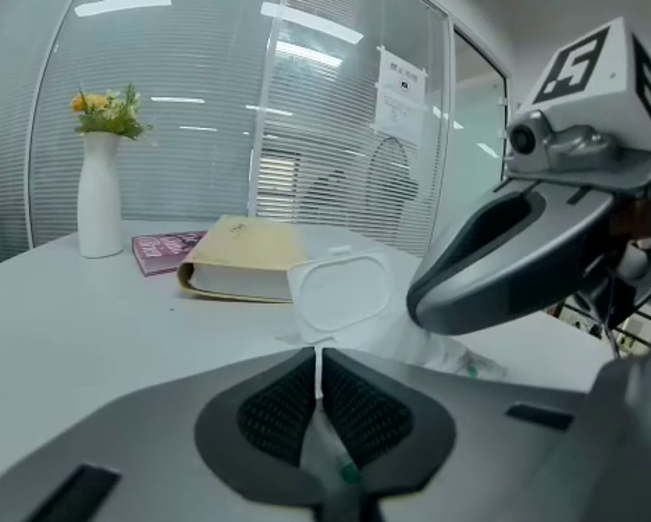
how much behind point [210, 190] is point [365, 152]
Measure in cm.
Depth-wise, point [365, 152] exceeds point [210, 190] by 20.8 cm.
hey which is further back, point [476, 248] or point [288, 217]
Of point [476, 248] and point [288, 217], the camera is farther from point [288, 217].
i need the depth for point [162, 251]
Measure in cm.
From the lens, point [162, 251] is about 29.7 cm away.
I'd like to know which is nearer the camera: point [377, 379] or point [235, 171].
Comparing how far point [377, 379] and point [235, 171] are from the camera, the nearer is point [377, 379].
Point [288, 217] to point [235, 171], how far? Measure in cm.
The direct distance between point [288, 217] and point [235, 171] works out to 29.8 cm.
